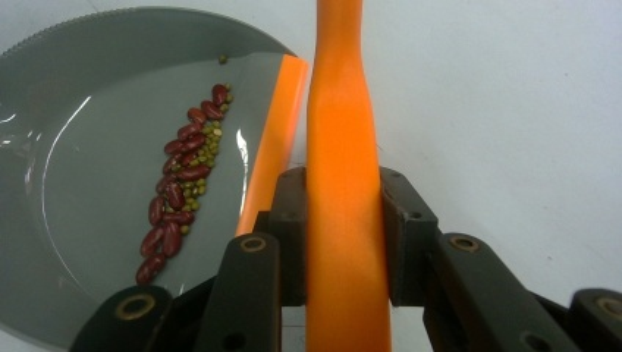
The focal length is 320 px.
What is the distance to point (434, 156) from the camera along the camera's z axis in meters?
0.179

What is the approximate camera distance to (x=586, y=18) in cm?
22.3

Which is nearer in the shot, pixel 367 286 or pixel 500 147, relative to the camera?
pixel 367 286

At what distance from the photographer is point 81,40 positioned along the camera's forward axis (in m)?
0.173

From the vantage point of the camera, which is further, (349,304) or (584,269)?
(584,269)

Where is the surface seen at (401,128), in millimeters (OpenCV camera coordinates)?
(53, -28, 186)

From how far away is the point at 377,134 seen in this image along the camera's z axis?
7.26 inches

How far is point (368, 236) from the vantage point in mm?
85

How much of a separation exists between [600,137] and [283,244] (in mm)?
209

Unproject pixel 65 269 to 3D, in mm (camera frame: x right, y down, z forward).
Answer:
(-120, 46, 155)

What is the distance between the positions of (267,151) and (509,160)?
0.135 meters

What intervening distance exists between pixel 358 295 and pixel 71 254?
0.503ft

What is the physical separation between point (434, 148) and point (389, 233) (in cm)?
11.4

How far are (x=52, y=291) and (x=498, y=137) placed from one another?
24.6cm

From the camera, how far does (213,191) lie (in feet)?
0.560

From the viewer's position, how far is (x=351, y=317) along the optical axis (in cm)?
7.8

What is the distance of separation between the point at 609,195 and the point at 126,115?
0.902ft

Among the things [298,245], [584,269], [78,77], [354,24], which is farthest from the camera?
[78,77]

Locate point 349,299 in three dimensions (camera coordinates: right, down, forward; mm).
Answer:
(10, 31, 79)

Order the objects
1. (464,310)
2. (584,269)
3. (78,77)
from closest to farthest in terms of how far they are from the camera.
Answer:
(464,310) → (584,269) → (78,77)

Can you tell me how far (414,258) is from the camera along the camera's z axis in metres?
0.076

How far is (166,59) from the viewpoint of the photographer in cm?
19.5

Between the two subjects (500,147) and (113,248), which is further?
(500,147)
